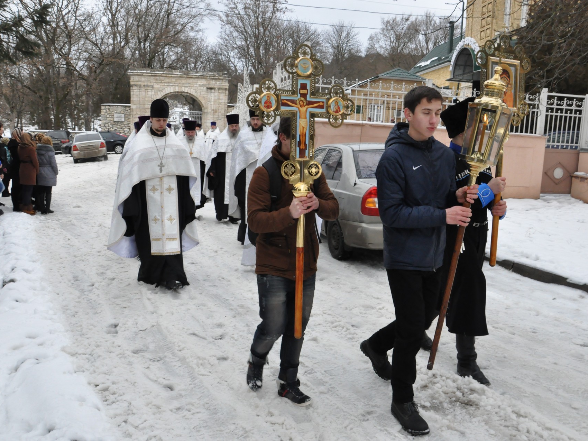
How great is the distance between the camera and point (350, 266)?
7.53m

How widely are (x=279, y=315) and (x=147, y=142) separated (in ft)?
11.2

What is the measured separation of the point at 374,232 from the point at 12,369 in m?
4.61

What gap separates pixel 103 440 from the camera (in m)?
3.10

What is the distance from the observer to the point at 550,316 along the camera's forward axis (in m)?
5.63

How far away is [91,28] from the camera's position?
4314 cm

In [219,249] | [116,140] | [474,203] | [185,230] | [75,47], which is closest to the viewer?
[474,203]

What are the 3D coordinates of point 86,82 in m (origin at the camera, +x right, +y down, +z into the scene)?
(-16.78, -11.15, 43.39)

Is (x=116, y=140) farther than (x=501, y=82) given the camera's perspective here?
Yes

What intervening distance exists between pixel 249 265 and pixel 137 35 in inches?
1797

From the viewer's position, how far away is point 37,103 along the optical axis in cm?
4674

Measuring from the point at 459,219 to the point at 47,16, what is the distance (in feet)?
32.1

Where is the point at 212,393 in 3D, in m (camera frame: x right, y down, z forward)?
(-0.58, 1.24, 3.85)

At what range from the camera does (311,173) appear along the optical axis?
3327mm

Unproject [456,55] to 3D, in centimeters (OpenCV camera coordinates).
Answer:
(425, -431, 1397)

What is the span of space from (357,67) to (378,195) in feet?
140

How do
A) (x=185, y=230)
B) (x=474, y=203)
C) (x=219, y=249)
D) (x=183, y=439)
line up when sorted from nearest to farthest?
(x=183, y=439) < (x=474, y=203) < (x=185, y=230) < (x=219, y=249)

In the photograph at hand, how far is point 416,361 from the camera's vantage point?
14.3 ft

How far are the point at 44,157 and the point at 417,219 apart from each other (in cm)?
1064

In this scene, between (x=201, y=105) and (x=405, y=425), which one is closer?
(x=405, y=425)

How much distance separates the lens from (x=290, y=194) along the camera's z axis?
3.54 metres

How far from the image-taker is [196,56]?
173 feet

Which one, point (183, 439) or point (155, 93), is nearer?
point (183, 439)
